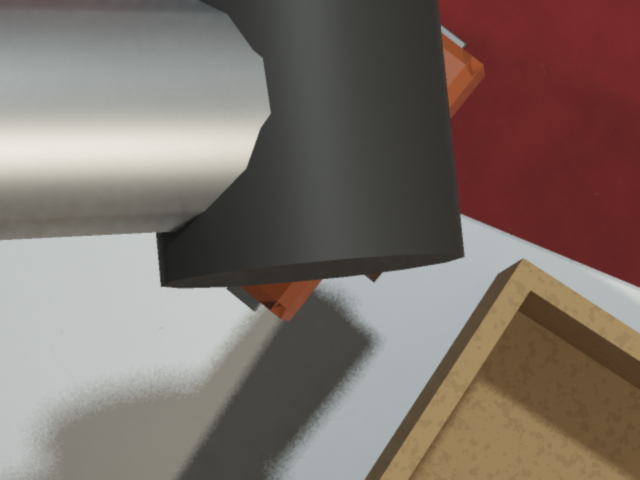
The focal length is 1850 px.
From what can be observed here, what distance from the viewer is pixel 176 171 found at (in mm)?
482

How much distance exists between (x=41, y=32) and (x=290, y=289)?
20.4 centimetres

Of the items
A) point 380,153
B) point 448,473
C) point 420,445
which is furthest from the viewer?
point 448,473

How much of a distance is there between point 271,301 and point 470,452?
312 millimetres

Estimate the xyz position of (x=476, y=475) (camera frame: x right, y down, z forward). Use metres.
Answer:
(0.079, 0.119, 0.932)

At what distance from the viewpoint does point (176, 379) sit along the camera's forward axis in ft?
3.081

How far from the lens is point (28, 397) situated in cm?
93.8

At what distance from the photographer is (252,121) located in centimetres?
48.9

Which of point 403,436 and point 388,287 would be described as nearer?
point 403,436

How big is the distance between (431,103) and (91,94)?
0.100 metres

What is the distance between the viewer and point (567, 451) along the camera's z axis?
933 mm

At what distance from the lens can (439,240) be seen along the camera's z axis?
50.7 cm

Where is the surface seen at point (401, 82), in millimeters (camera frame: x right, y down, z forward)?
(22, -43, 503)

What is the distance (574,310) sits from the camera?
82.2 centimetres

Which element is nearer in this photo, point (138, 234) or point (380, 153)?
point (380, 153)

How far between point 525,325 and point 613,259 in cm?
82.5

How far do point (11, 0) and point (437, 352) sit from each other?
504mm

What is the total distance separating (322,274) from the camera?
1.798 feet

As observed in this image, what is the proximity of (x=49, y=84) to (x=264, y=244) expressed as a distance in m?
0.072

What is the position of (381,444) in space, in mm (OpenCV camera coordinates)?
(31, 104, 937)

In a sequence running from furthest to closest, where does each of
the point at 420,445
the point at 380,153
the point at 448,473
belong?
the point at 448,473 → the point at 420,445 → the point at 380,153

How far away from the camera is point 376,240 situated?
19.39 inches

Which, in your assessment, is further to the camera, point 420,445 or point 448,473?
point 448,473
